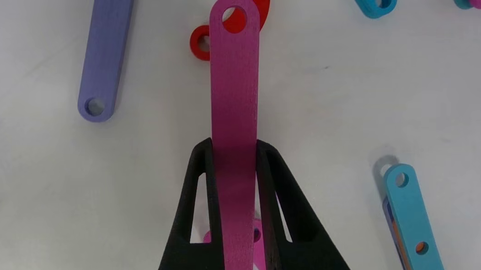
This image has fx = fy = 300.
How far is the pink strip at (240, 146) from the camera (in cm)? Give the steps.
True size: about 1.7 cm
Edges: (212, 146), (256, 146)
Apparent size = 256 - 212 = 44 px
Depth = focal length * true size / apparent size = 300 * 1.7 / 44 = 11.6 cm
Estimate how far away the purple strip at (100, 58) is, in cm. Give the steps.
True size: about 1.9 cm
Edges: (85, 56), (123, 62)
Apparent size = sqrt((123 - 85)^2 + (62 - 56)^2) = 38 px
Depth = focal length * true size / apparent size = 300 * 1.9 / 38 = 15.0 cm
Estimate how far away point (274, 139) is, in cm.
17.9
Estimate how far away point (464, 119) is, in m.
0.192
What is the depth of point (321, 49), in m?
0.175
